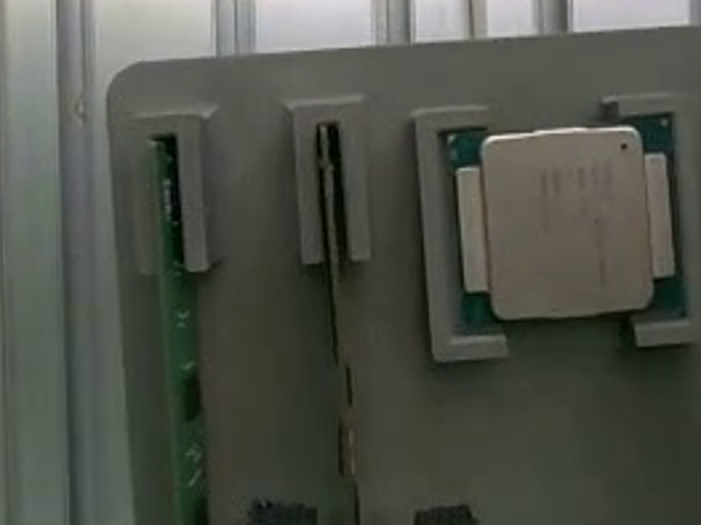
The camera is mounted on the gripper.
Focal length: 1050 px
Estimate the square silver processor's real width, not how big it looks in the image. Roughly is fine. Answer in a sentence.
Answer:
The real-world width of the square silver processor is close to 4 cm.
